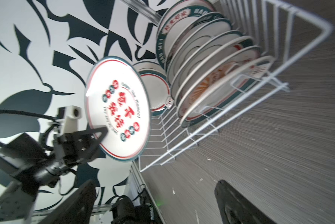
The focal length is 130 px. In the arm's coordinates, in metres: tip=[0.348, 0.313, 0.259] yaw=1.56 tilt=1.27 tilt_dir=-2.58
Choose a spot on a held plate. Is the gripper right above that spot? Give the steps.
Held plate: pixel (118, 109)
Where the gripper would land: (287, 185)
Gap right in the picture: about -0.150 m
Gap up in the picture: about 0.129 m
Picture right, in the arm's axes = (cos(yaw), sin(yaw)) = (cos(1.56), sin(1.56)) = (0.011, 1.000)
Picture up, in the arm's axes = (-sin(yaw), cos(yaw)) = (-1.000, 0.011)
Move = gap right * picture right + gap up * picture up = -0.150 * (0.011, 1.000) + 0.129 * (-1.000, 0.011) = (-0.131, -0.149) m
New position = tip + move = (0.348, 0.313) + (-0.131, -0.149) = (0.217, 0.164) m
Length of the move = sqrt((-0.131)^2 + (-0.149)^2) = 0.198 m
Lined up (within 0.02 m)? 0.198 >= 0.02, so no
